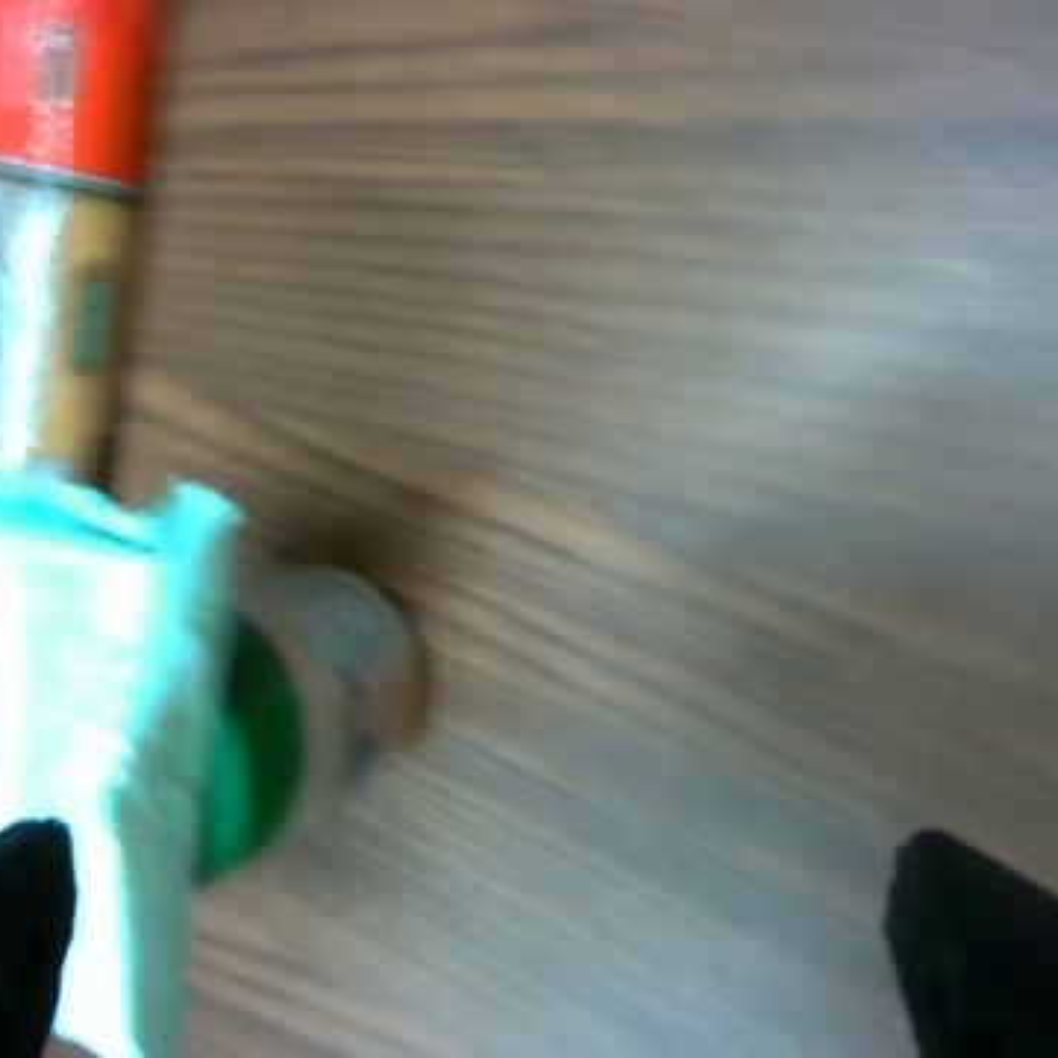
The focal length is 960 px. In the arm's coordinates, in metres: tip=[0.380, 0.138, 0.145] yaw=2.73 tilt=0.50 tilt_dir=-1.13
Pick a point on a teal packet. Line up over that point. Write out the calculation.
Teal packet: pixel (48, 677)
Where the gripper would land: (726, 609)
Offset right in the image ≈ -0.109 m
Offset up in the image ≈ -0.004 m
Image right, in the arm's axes = (cos(yaw), sin(yaw)) = (cos(2.73), sin(2.73)) = (-0.916, 0.400)
Image up, in the arm's axes = (-sin(yaw), cos(yaw)) = (-0.400, -0.916)
Move = offset right * image right + offset up * image up = -0.109 * (-0.916, 0.400) + (-0.004) * (-0.400, -0.916) = (0.101, -0.040) m
New position = tip + move = (0.380, 0.138) + (0.101, -0.040) = (0.481, 0.098) m
Distance to move = sqrt(0.101^2 + (-0.040)^2) = 0.109 m
Lined up to begin with (within 0.02 m)? 0.109 >= 0.02, so no
